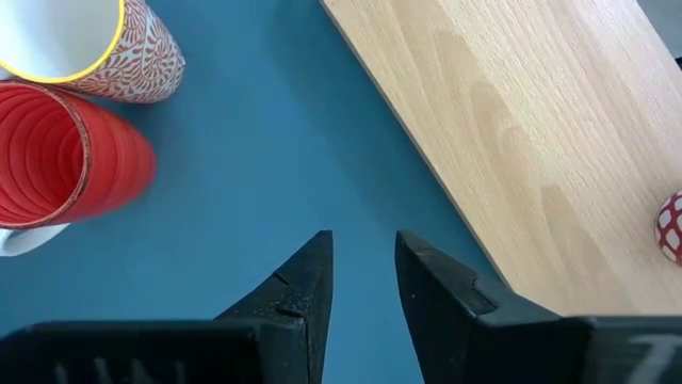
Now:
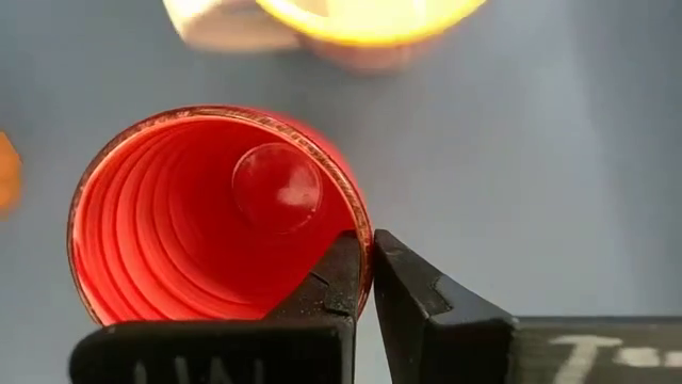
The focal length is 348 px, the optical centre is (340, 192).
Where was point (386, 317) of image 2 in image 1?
on the gripper
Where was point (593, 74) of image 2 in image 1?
[287, 75]
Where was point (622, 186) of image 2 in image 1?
[328, 135]
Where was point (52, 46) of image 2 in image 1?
out of view
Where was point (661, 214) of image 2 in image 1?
[357, 146]
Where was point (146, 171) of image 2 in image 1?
out of view
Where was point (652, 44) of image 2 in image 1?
[313, 51]
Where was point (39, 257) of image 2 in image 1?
out of view
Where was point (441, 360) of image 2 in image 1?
on the gripper
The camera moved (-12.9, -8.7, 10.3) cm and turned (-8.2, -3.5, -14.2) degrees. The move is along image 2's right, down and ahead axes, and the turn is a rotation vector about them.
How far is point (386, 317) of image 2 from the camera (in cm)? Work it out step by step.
In image 1: it moves with the camera, so can't triangulate
Estimated depth ~ 8.4 cm
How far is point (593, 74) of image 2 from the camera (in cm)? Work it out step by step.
In image 1: (287, 75)
Lens distortion: small
Corrected for the turn = (287, 75) rotated by (8.2, 3.5, 14.2) degrees = (344, 10)
Disparity in x = 344 - 593 = -249 px
Pixels from centre = 344 - 340 = 4 px
Depth = (focal length * move right - pixels from centre * move ahead) / disparity = (348 * (-12.9) - 4 * 10.3) / (-249) = (-4489.2 - 41.2) / (-249) = -4530.4 / (-249) = 18.2 cm
